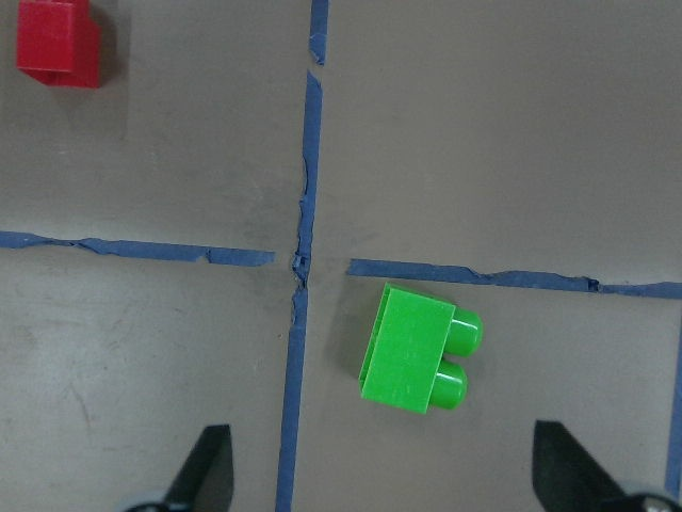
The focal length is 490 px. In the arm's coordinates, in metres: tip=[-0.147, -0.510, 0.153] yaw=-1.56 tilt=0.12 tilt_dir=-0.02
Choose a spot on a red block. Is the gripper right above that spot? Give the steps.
Red block: at (58, 36)
Where the gripper would land: (365, 368)
Error right in the image ≈ -0.165 m
Error up in the image ≈ 0.184 m
Image right, in the arm's axes = (cos(yaw), sin(yaw)) = (cos(-1.56), sin(-1.56)) = (0.011, -1.000)
Image up, in the arm's axes = (-sin(yaw), cos(yaw)) = (1.000, 0.011)
Move = error right · image right + error up · image up = -0.165 · (0.011, -1.000) + 0.184 · (1.000, 0.011) = (0.182, 0.167) m
Goal = tip + move = (-0.147, -0.510) + (0.182, 0.167) = (0.035, -0.343) m
Length of the move = √(0.182² + 0.167²) = 0.247 m
Lined up (within 0.02 m)? 0.247 ≥ 0.02, so no
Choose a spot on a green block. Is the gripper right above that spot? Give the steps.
Green block: at (406, 373)
Where the gripper would land: (365, 368)
Error right in the image ≈ 0.022 m
Error up in the image ≈ -0.003 m
Image right, in the arm's axes = (cos(yaw), sin(yaw)) = (cos(-1.56), sin(-1.56)) = (0.011, -1.000)
Image up, in the arm's axes = (-sin(yaw), cos(yaw)) = (1.000, 0.011)
Move = error right · image right + error up · image up = 0.022 · (0.011, -1.000) + (-0.003) · (1.000, 0.011) = (-0.003, -0.022) m
Goal = tip + move = (-0.147, -0.510) + (-0.003, -0.022) = (-0.150, -0.532) m
Length of the move = √((-0.003)² + (-0.022)²) = 0.022 m
Lined up (within 0.02 m)? 0.022 ≥ 0.02, so no
